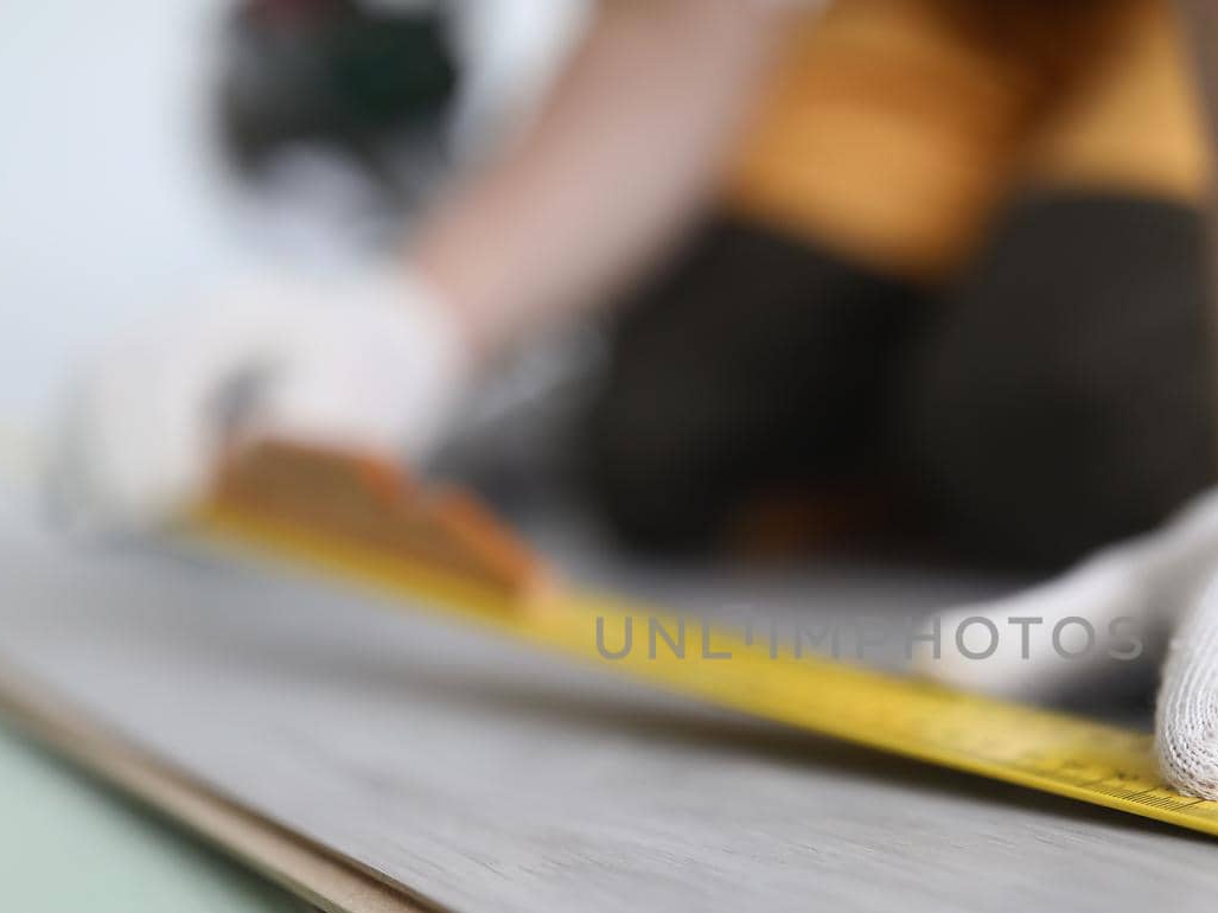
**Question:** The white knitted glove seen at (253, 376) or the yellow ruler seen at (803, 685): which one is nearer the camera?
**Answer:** That's the yellow ruler.

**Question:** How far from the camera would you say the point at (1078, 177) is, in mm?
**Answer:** I'd say 636 mm.

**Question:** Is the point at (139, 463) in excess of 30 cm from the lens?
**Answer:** yes

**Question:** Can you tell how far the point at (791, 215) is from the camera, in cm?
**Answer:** I'd estimate 74.6 cm.

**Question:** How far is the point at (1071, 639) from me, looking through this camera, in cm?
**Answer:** About 40.5 cm from the camera.

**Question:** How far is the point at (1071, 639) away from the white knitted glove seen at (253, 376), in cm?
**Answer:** approx 35.3 cm

